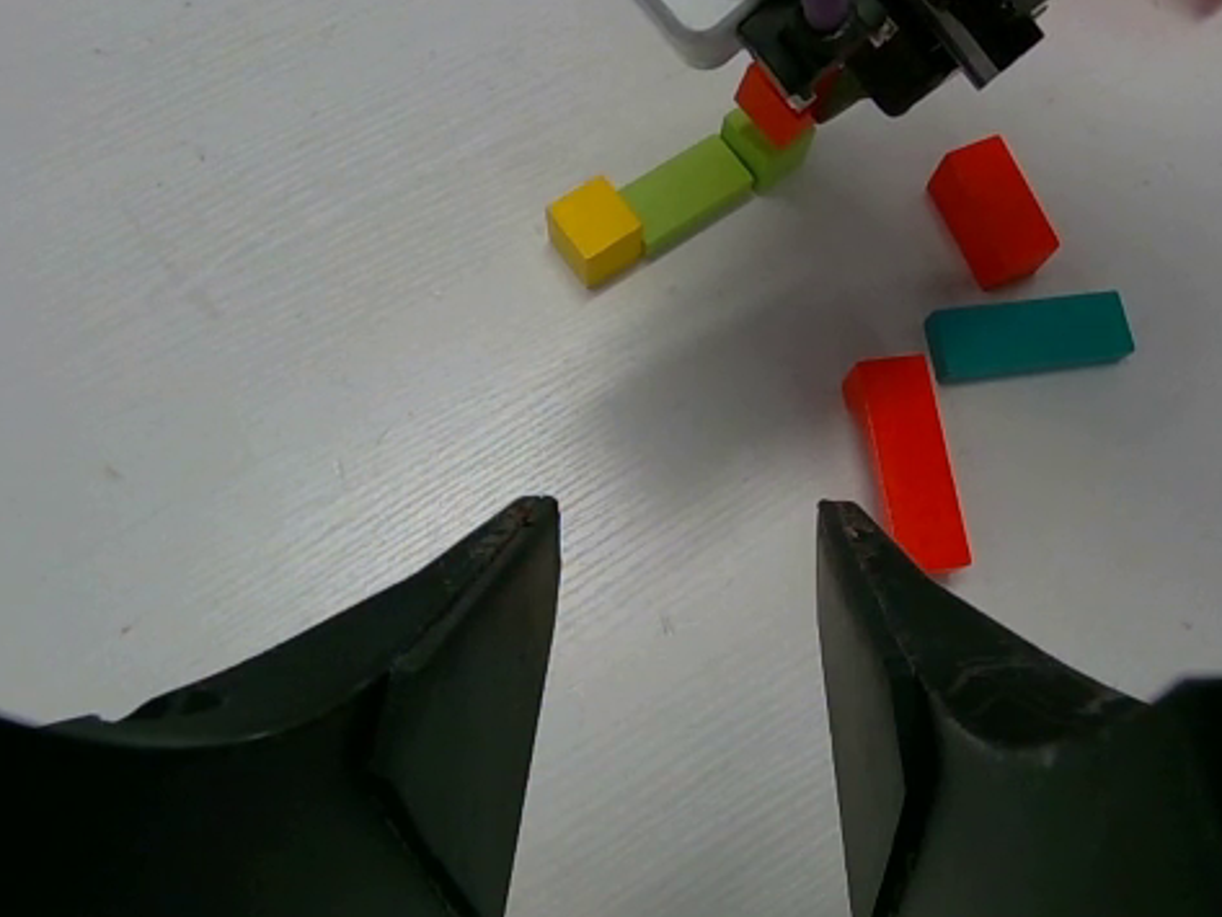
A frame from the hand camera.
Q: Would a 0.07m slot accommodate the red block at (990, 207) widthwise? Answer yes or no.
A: yes
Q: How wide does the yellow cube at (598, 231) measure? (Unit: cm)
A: around 2.8cm
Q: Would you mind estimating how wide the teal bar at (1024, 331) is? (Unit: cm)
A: around 2.8cm
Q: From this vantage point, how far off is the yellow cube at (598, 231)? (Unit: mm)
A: around 355mm
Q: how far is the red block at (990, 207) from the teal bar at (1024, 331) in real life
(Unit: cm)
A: around 4.8cm
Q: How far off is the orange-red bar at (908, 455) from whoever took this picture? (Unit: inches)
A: around 13.6in
